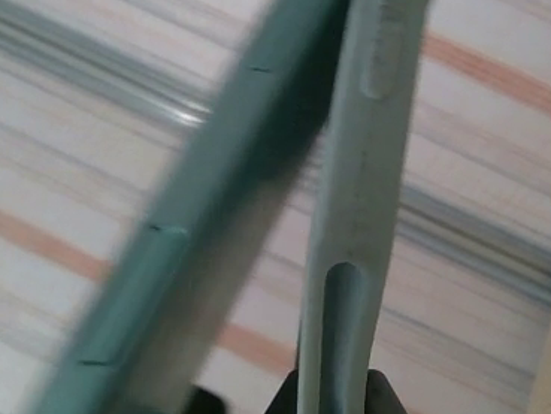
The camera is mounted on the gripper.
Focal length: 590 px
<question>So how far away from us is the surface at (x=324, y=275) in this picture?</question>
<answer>7.5 cm</answer>
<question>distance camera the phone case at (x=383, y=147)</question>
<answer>7.2 cm</answer>
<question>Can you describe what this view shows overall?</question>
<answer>Two long, pale green-grey pieces are seen close up, meeting near the top and spreading apart lower down. Behind them is a pale surface with stripes running diagonally, and some dark shapes show at the bottom edge. The piece on the left is rather blurry.</answer>
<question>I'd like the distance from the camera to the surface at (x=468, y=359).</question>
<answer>73.8 cm</answer>
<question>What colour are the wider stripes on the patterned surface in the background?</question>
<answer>Orange or peach</answer>
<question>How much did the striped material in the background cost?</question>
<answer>The photo doesn't show any price, so I can't tell what the striped material cost.</answer>
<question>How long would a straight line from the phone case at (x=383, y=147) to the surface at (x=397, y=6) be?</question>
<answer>1.8 cm</answer>
